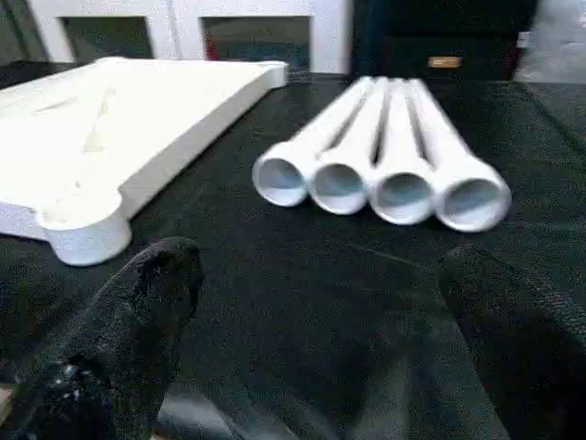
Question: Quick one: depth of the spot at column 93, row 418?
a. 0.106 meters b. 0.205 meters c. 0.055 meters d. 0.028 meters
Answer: c. 0.055 meters

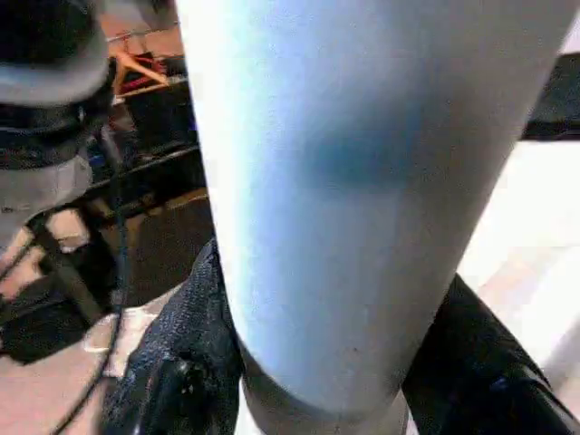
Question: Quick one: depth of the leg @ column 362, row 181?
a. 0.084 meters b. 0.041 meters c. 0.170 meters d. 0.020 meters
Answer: b. 0.041 meters

